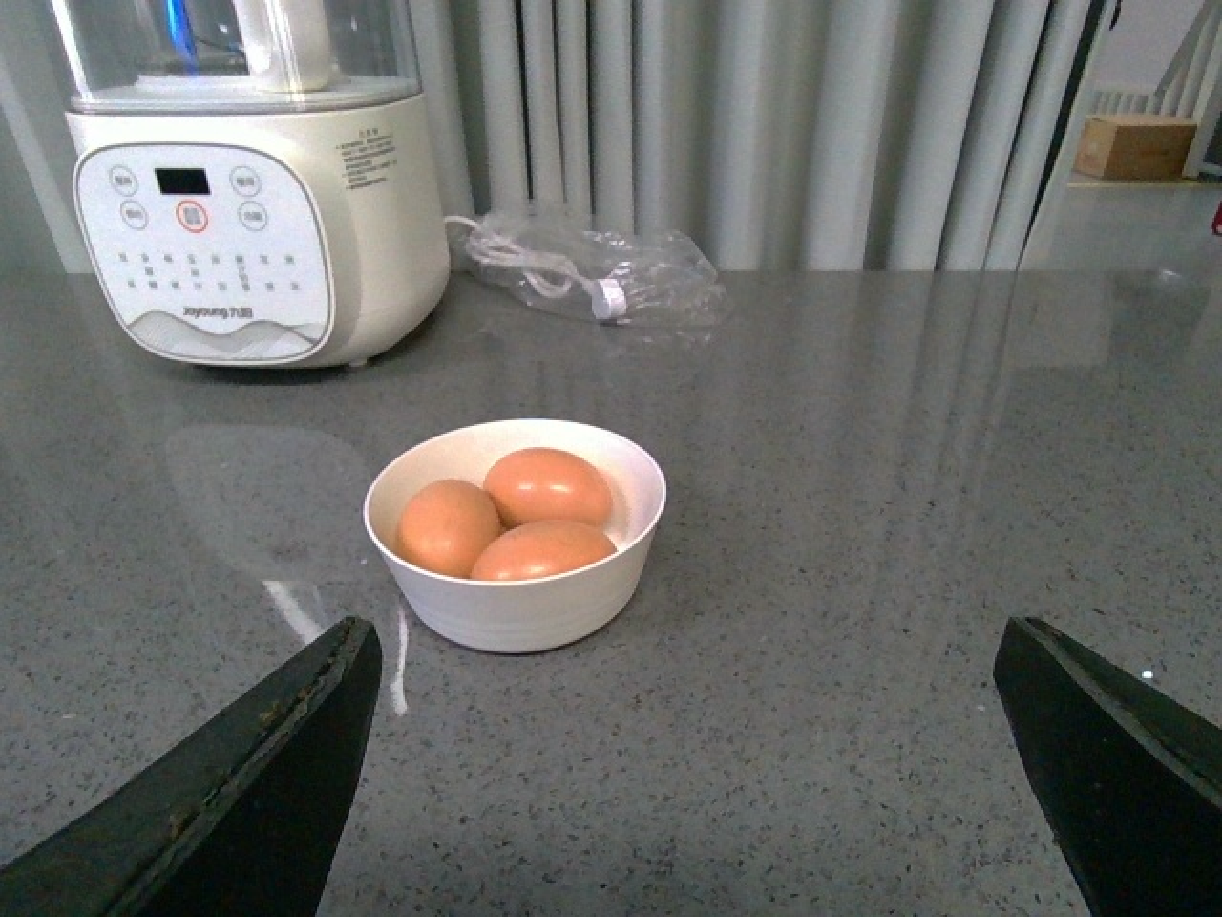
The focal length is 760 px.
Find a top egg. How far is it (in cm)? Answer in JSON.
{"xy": [541, 482], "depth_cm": 31.6}
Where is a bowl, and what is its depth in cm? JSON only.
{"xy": [527, 616], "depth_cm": 26.4}
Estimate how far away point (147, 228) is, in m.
0.434
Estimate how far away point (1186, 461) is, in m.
0.403
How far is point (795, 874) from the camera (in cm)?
21.3
